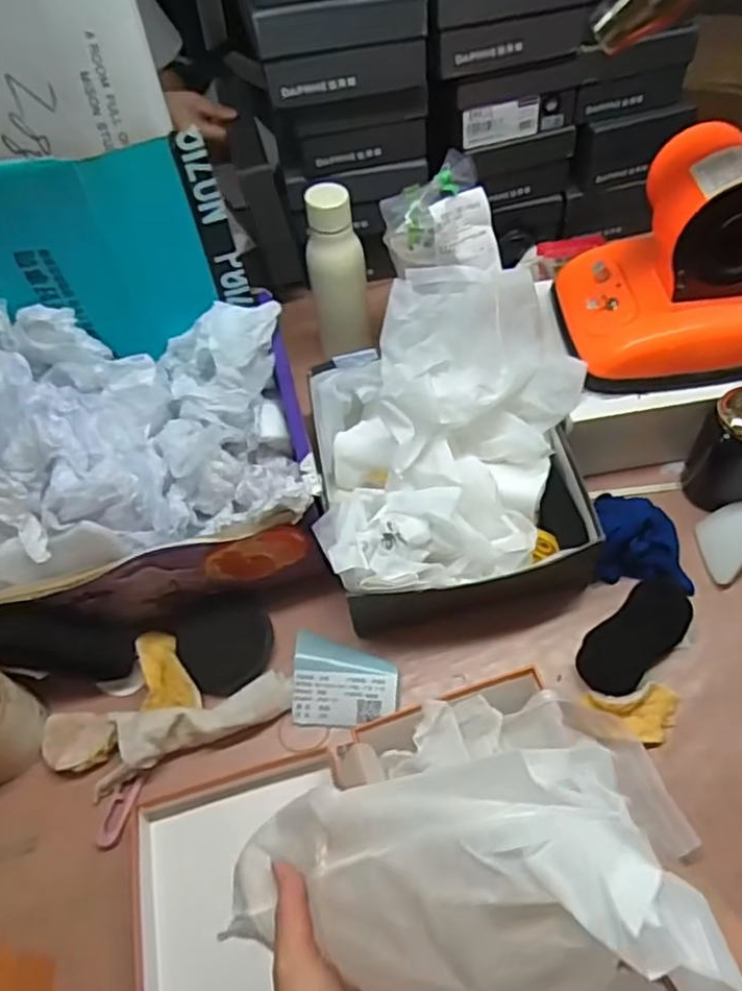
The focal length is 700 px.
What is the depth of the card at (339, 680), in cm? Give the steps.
Edge pixels: (292, 682), (399, 682)
Real size ≈ 10.4 cm
Size in pixels = 399 − 292 = 107 px
Distance = focal length × real size ÷ size in pixels = 700 × 10.4 ÷ 107 = 68.0 cm
